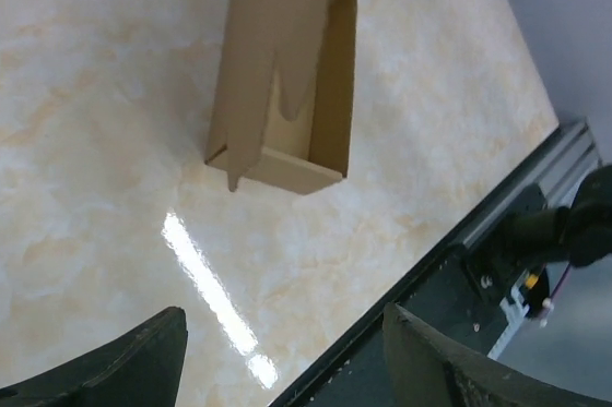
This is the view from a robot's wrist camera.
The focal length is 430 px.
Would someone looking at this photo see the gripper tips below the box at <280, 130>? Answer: yes
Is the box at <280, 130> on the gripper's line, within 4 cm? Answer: no
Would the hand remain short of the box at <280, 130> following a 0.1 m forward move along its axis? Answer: yes
